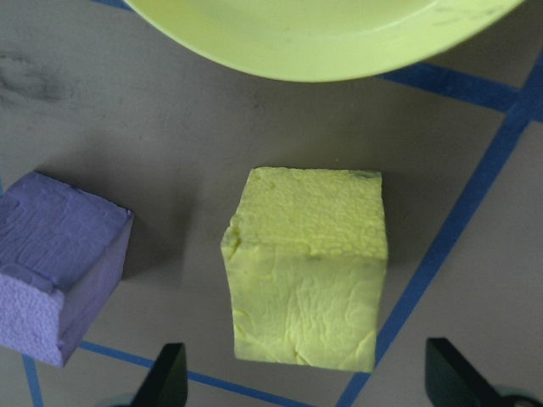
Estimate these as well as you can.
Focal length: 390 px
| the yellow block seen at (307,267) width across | 56 millimetres. |
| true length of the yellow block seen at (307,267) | 84 millimetres. |
